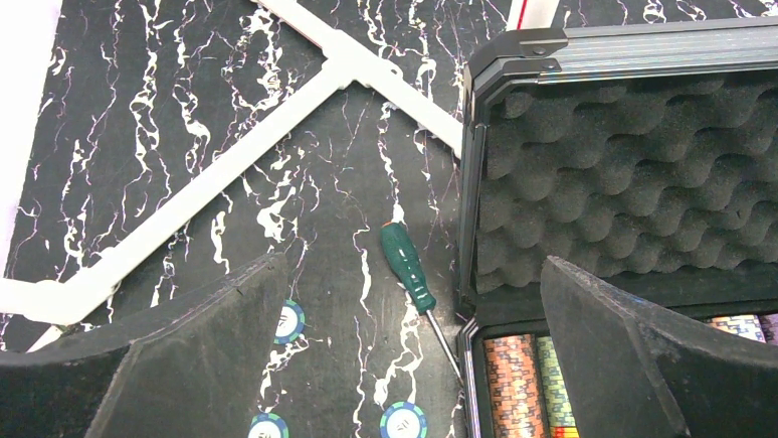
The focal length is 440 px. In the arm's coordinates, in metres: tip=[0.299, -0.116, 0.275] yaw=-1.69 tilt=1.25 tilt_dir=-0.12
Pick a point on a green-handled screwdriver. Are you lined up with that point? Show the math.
Green-handled screwdriver: at (400, 254)
Where the gripper would land if lowered vertically: (412, 338)
Offset right in the picture ≈ -0.012 m
Offset up in the picture ≈ 0.072 m
Picture right, in the arm's axes = (cos(yaw), sin(yaw)) = (cos(-1.69), sin(-1.69)) = (-0.119, -0.993)
Picture up, in the arm's axes = (-sin(yaw), cos(yaw)) = (0.993, -0.119)
Move = offset right * picture right + offset up * picture up = -0.012 * (-0.119, -0.993) + 0.072 * (0.993, -0.119) = (0.073, 0.003) m
New position = tip + move = (0.299, -0.116) + (0.073, 0.003) = (0.372, -0.113) m
Distance to move = sqrt(0.073^2 + 0.003^2) = 0.073 m
Lined up (within 0.02 m)? 0.073 >= 0.02, so no
